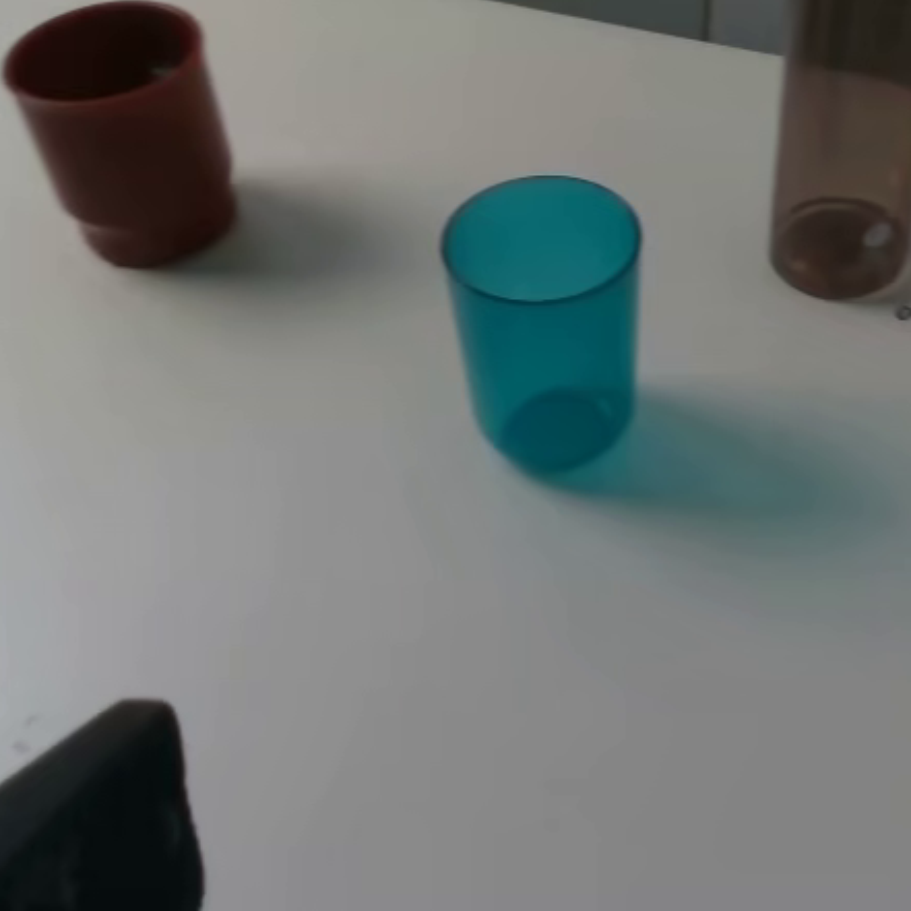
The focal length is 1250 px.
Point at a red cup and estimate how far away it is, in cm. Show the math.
Position in the image: (118, 124)
Opposite edges: (47, 171), (214, 93)
Span in pixels = sqrt((214 - 47)**2 + (171 - 93)**2) = 184 px
Real span ~ 7.4 cm
Distance from the camera = focal length * real span / span in pixels = 1250 * 7.4 / 184 = 50.3 cm
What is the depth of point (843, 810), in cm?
39.2
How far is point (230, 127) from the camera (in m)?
0.617
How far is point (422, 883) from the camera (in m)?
0.379
